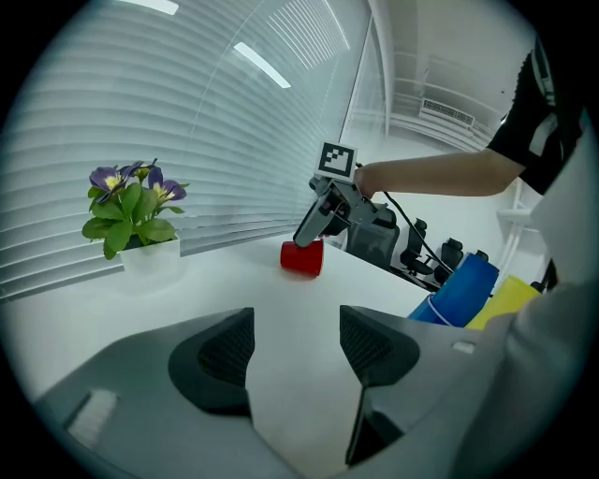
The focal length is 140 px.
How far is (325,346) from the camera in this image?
14.9cm

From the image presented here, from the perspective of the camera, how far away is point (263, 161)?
304mm

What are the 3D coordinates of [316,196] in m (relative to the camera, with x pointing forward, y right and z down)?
(0.613, 0.076, -0.183)

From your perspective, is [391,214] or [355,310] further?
[391,214]

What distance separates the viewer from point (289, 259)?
0.860 feet

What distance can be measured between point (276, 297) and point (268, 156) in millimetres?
309

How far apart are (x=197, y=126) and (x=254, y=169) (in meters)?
0.148

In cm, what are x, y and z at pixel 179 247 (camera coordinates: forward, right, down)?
(13.9, -14.4, 1.2)

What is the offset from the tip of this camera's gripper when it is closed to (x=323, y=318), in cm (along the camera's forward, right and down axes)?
(8.2, 2.7, 6.7)

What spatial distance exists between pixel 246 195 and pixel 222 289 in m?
0.214

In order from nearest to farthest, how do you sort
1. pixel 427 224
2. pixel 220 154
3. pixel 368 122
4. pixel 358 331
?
pixel 358 331
pixel 220 154
pixel 368 122
pixel 427 224

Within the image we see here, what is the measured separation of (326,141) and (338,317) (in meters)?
0.283

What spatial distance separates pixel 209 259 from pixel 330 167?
0.879 feet

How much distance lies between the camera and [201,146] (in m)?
0.181

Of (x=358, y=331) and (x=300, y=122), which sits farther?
(x=300, y=122)

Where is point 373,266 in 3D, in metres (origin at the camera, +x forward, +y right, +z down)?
(0.442, 0.251, 0.096)

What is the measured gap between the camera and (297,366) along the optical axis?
4.65 inches

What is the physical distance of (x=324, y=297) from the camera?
239 mm

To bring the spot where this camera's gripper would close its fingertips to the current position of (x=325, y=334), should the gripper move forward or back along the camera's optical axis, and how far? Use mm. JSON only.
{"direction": "forward", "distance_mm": 56}

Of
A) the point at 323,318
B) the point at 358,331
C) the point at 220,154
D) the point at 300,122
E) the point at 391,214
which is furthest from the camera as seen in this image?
the point at 391,214

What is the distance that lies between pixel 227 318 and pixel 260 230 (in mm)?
345

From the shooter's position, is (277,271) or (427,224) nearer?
(277,271)

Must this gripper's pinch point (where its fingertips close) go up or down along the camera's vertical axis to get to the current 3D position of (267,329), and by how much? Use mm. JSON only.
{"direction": "down", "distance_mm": 58}

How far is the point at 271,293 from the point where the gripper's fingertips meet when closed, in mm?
120

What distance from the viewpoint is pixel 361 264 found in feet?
1.416

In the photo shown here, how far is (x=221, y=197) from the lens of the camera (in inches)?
10.05

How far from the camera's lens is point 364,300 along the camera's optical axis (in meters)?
0.255
